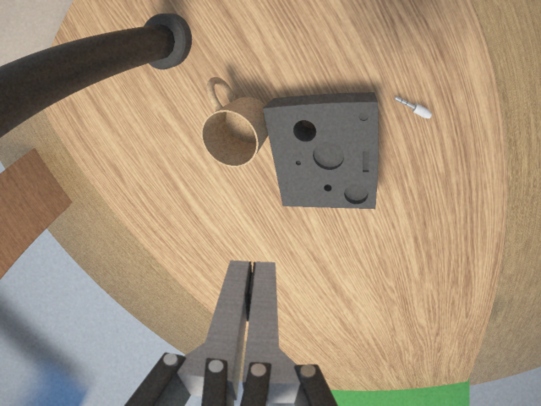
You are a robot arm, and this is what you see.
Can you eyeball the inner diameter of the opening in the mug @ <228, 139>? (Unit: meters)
0.076
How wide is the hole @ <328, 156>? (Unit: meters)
0.040
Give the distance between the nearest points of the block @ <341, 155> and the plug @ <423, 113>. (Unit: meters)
0.025
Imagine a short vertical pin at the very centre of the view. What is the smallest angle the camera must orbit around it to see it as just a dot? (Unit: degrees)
42
